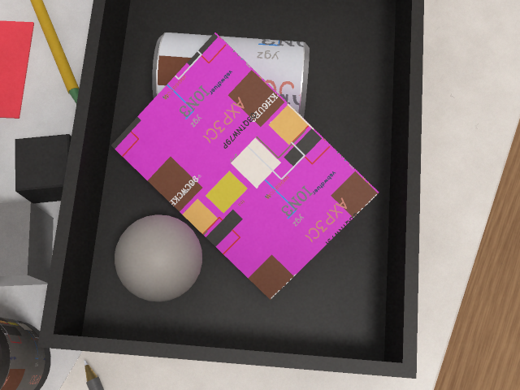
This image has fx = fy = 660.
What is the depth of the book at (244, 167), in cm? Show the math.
Actual span ≈ 17.2 cm
Opposite edges: (163, 88), (323, 245)
Span in the image = √((323 - 163)² + (245 - 88)²) = 224 px
Depth = focal length · actual span / span in the image = 660 · 17.2 / 224 = 50.7 cm
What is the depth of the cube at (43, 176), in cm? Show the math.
Actual span ≈ 5.6 cm
Opposite edges: (43, 136), (43, 201)
Span in the image = 201 - 136 = 65 px
Depth = focal length · actual span / span in the image = 660 · 5.6 / 65 = 56.9 cm
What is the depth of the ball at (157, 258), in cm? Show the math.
Actual span ≈ 6.4 cm
Opposite edges: (127, 289), (189, 227)
Span in the image = √((189 - 127)² + (289 - 227)²) = 88 px
Depth = focal length · actual span / span in the image = 660 · 6.4 / 88 = 48.0 cm
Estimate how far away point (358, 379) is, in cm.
52.0
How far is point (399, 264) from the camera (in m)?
0.488
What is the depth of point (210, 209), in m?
0.513
